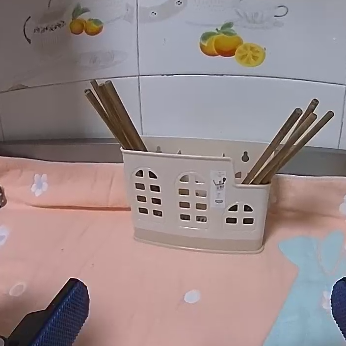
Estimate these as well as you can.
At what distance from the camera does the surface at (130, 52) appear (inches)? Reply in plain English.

18.2 in.

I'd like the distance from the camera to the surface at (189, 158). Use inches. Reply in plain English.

The camera is 14.2 in from the surface at (189, 158).

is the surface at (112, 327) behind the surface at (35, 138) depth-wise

no

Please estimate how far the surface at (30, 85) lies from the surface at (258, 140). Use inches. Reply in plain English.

The distance is about 17.1 in.

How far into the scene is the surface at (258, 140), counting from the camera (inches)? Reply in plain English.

Its depth is about 18.6 in.

